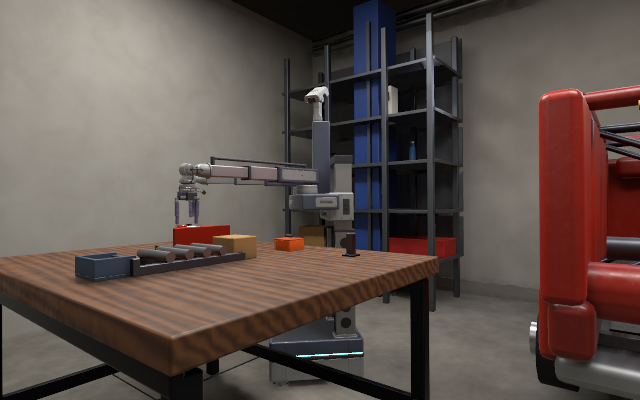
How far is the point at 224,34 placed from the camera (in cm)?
471.7

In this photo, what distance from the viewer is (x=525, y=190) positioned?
4.199 m

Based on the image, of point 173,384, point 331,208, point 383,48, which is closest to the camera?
point 173,384

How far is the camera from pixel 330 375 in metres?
1.852

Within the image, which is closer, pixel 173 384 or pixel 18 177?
pixel 173 384

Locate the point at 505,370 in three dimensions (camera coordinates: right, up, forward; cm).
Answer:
(117.3, -107.9, 247.4)

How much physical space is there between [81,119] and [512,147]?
4.302m

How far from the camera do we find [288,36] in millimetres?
5608

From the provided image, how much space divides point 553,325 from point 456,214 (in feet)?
8.993

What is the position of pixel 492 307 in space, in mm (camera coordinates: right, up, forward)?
(1731, -1079, 3924)

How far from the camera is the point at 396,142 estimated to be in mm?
4693

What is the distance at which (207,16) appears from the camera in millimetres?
4528

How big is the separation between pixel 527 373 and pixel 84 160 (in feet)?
12.571

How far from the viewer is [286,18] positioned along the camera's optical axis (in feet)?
17.338

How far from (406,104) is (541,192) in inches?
130.35

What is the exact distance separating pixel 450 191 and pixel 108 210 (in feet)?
11.700

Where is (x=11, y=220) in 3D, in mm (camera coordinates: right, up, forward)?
(-2427, -161, 3077)

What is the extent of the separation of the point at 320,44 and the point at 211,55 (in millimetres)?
1704

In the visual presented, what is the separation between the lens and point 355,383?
176.5 cm

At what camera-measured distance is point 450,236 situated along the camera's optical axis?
4471 millimetres

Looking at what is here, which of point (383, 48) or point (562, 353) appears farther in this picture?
point (383, 48)

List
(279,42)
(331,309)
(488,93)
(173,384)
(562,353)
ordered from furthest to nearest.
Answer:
1. (279,42)
2. (488,93)
3. (562,353)
4. (331,309)
5. (173,384)

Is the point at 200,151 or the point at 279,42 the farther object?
the point at 279,42
